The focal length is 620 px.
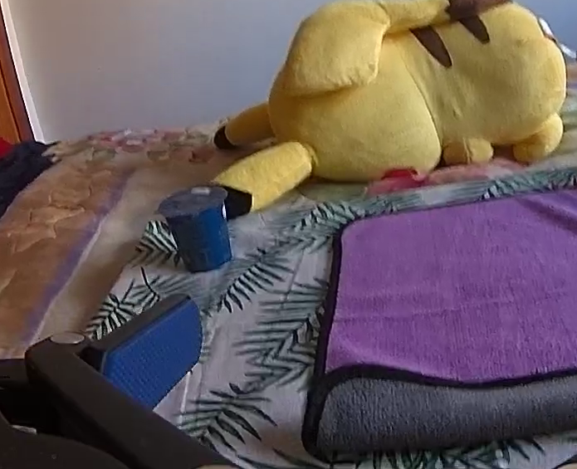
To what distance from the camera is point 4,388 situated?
0.315 feet

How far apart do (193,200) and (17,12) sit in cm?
160.9

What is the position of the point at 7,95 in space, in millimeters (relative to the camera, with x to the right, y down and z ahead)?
(-925, -413, 1818)

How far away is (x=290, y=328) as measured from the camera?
494 millimetres

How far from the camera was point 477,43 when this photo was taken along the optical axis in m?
0.72

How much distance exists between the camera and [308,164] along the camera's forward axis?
74.9 centimetres

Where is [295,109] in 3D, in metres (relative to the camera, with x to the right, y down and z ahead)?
(0.008, -0.152, 0.747)

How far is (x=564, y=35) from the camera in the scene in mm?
1635

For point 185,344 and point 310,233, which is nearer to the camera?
point 185,344

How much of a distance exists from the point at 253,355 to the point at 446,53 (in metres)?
0.47

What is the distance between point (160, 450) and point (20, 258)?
682mm

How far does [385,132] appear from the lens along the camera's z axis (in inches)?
28.84

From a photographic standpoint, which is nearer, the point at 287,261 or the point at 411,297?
the point at 411,297

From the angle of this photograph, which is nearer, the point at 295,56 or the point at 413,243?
the point at 413,243

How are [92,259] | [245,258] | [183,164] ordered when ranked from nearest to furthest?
1. [245,258]
2. [92,259]
3. [183,164]

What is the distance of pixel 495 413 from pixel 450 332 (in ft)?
0.34

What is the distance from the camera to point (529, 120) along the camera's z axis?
729mm

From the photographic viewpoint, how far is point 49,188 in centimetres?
85.0

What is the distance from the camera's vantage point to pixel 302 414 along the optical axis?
39.5 centimetres

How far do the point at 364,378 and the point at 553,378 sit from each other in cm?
11.9

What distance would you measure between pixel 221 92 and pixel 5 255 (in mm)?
1269

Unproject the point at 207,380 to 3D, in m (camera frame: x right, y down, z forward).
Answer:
(-0.062, 0.109, 0.453)

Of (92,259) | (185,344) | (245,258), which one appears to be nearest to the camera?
(185,344)
